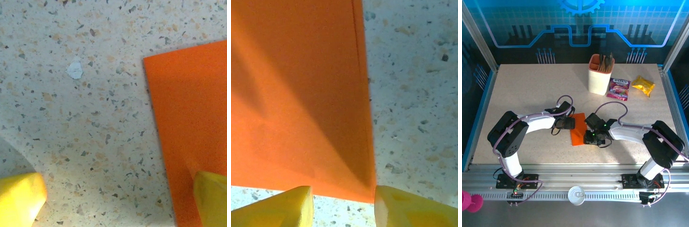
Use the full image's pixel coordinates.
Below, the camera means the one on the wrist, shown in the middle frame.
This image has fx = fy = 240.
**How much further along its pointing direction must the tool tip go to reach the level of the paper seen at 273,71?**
Something like 0.025 m.

